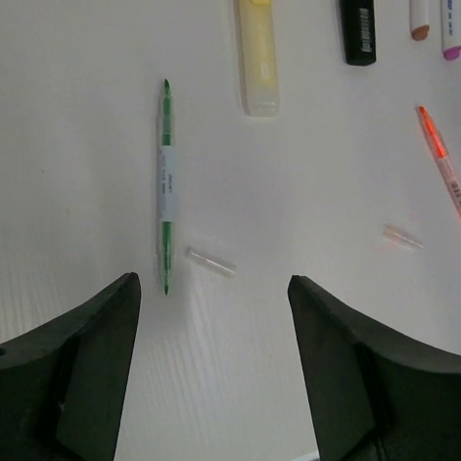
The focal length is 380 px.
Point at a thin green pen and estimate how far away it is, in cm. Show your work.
Pixel: (165, 186)
Edge pixels: (165, 80), (169, 284)
Apparent size = sqrt((169 - 165)^2 + (284 - 80)^2) = 204 px
Physical size: about 13.1 cm
Distance = focal length * physical size / apparent size = 380 * 13.1 / 204 = 24.4 cm
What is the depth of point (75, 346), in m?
0.08
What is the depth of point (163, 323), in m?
0.24
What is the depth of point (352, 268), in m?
0.28
